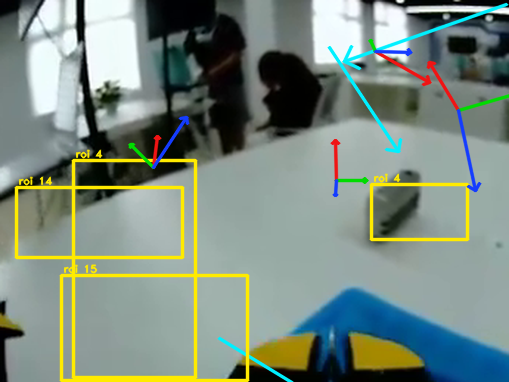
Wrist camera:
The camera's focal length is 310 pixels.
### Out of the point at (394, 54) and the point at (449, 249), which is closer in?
the point at (449, 249)

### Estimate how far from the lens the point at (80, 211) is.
63.3 centimetres

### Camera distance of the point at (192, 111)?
205.4 centimetres

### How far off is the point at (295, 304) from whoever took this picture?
32.2 centimetres

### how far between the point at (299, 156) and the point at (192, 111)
147.5 centimetres

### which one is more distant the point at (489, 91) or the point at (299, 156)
the point at (489, 91)

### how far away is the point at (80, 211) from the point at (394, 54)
575.1 centimetres

